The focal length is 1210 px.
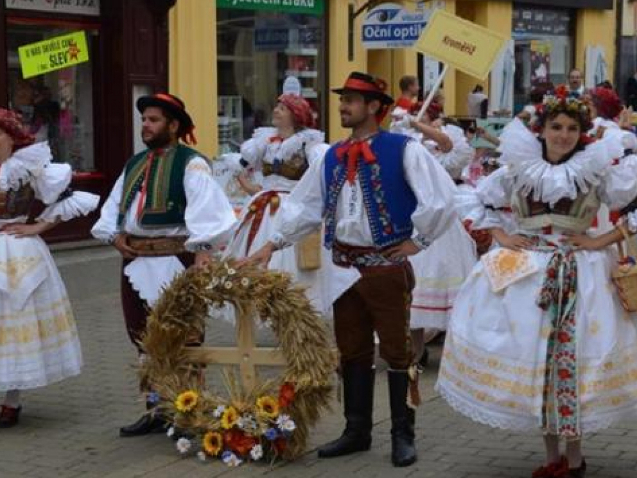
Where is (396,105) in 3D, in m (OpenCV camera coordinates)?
(0.61, -1.05, 9.48)

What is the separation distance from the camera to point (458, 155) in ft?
28.0

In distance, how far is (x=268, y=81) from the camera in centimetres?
1725

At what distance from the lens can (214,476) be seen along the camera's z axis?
579 centimetres

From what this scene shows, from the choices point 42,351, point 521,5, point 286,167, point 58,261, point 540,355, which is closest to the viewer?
point 540,355

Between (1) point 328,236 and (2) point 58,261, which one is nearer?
(1) point 328,236

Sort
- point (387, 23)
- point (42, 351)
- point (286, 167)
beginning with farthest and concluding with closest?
1. point (387, 23)
2. point (286, 167)
3. point (42, 351)

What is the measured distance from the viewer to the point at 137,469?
5.90 metres

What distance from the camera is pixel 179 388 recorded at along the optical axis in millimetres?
6237

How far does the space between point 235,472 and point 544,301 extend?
1.71 m

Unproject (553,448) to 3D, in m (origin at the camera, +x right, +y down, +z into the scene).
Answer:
(1.07, 0.96, 5.56)

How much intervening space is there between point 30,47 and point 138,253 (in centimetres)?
462

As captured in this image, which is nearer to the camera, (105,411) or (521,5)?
(105,411)

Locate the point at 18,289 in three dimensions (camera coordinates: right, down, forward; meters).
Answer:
(-1.63, 0.27, 6.58)

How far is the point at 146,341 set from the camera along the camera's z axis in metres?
6.27

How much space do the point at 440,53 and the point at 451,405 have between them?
3521mm

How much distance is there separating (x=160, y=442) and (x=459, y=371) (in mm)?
1798

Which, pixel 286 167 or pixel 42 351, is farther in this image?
pixel 286 167

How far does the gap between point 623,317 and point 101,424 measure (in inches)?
119

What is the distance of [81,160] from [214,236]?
8520mm

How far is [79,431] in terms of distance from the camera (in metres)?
6.65

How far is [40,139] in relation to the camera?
13.9 metres

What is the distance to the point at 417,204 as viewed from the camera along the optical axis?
5786 mm
